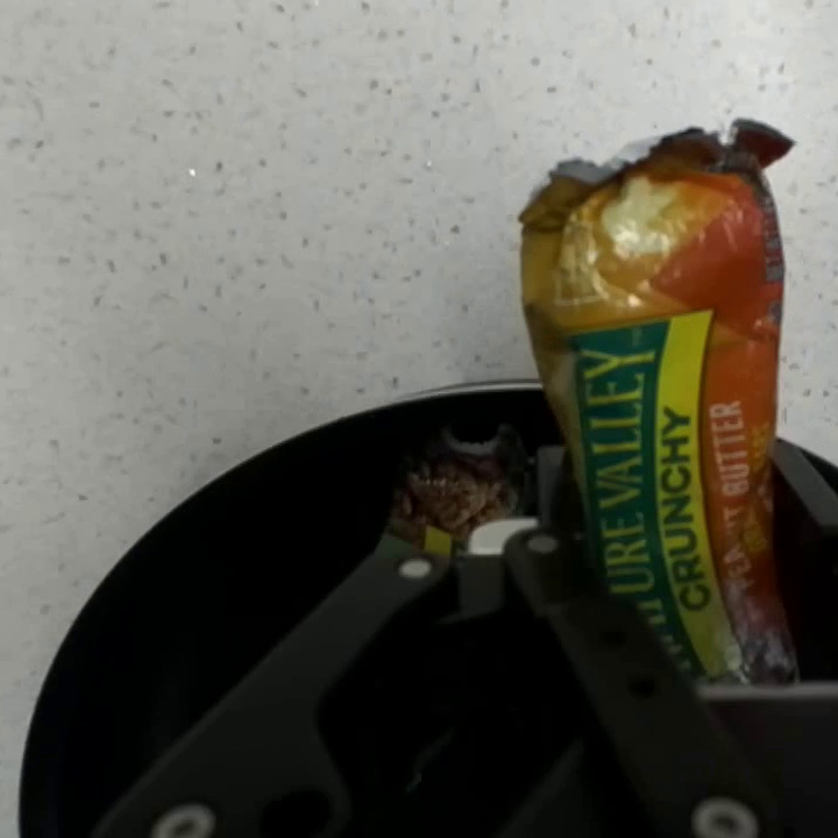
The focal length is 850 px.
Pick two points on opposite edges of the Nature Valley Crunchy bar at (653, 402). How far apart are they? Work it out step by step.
Real size: about 3.7 cm
Opposite edges: (552, 403), (775, 401)
Apparent size = sqrt((775 - 552)^2 + (403 - 401)^2) = 223 px
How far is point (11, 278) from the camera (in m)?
0.25
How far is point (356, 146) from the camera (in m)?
0.24
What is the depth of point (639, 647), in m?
0.09
